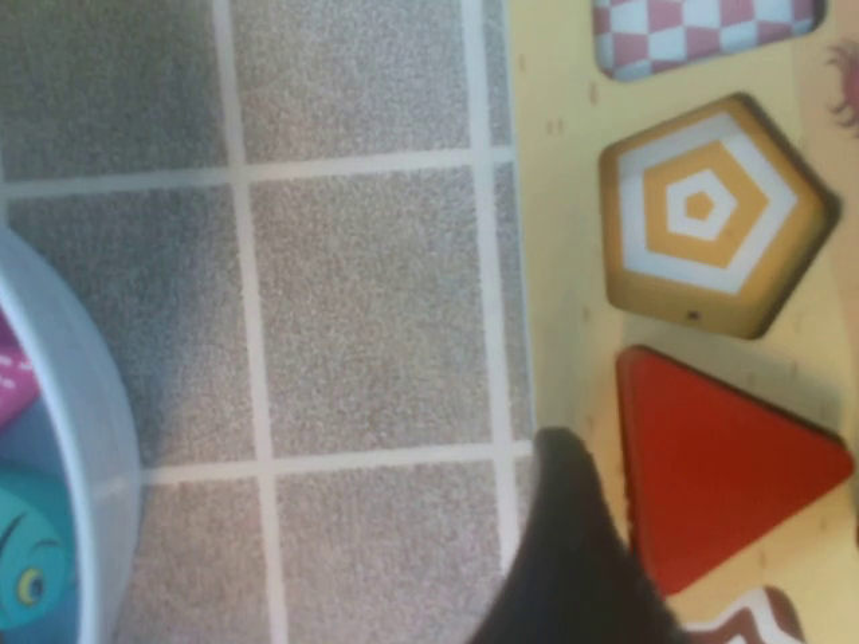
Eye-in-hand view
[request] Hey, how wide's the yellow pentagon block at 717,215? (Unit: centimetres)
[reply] Approximately 3.7cm.
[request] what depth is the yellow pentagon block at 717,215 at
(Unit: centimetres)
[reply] Approximately 13.0cm.
